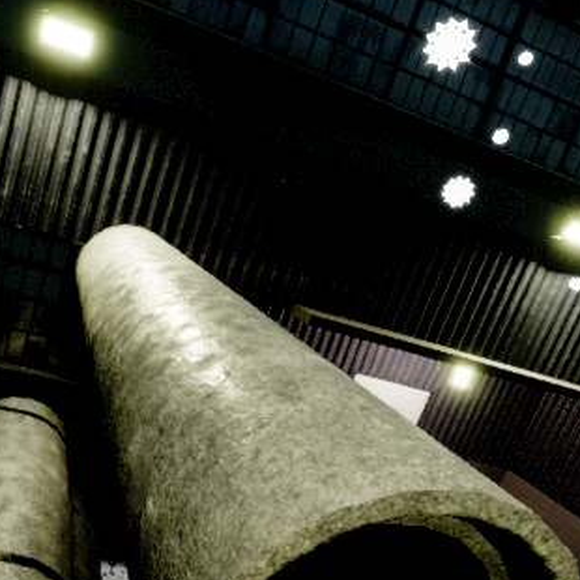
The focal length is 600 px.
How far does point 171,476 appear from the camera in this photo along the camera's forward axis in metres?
1.57

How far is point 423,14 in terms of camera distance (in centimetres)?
696

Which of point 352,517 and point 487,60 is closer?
point 352,517

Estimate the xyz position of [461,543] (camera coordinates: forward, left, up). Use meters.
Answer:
(1.60, -0.44, -0.67)

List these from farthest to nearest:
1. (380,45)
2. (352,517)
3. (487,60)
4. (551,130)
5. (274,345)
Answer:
(551,130) → (487,60) → (380,45) → (274,345) → (352,517)

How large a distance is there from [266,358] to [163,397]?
37 cm

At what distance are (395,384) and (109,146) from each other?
20.5 feet

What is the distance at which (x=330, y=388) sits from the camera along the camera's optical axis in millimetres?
1816

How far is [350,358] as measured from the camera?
970 centimetres

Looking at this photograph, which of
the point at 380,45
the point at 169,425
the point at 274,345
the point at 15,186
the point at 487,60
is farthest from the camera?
the point at 487,60

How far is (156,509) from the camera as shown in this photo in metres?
1.53

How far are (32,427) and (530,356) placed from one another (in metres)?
6.25

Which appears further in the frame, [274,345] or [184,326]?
[184,326]

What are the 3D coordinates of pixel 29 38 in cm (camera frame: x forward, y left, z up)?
(543, 239, 226)

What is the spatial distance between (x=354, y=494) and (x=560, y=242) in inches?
296

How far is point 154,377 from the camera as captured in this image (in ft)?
7.10

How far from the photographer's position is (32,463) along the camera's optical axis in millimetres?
4586

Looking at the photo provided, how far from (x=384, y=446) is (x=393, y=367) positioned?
875 centimetres

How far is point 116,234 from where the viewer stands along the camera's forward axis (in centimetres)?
540

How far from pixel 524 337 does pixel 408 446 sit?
23.7 feet

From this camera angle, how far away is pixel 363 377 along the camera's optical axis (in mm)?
9893

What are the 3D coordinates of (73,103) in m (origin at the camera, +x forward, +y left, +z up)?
(5.67, 2.07, 1.74)

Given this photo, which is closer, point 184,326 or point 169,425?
point 169,425
